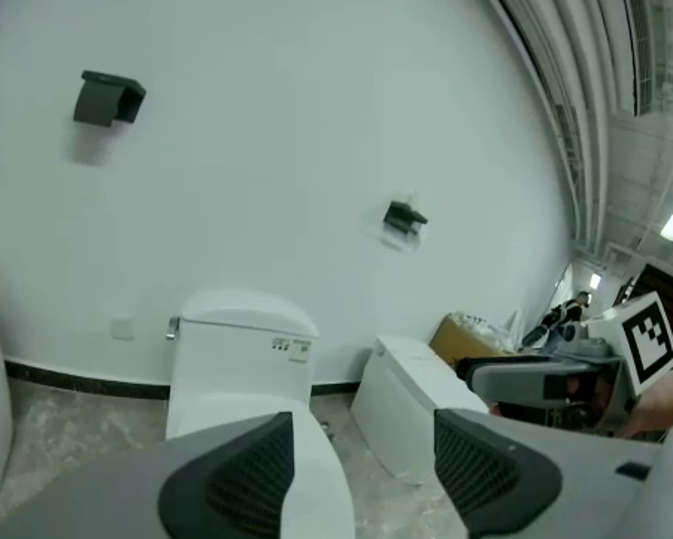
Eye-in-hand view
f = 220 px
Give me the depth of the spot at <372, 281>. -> Around 1095 mm
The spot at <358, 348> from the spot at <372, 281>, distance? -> Around 415 mm
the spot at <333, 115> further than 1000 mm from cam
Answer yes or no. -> No
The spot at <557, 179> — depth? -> Around 1769 mm
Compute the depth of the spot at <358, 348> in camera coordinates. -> Around 1220 mm
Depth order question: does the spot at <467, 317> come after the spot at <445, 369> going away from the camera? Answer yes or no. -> Yes
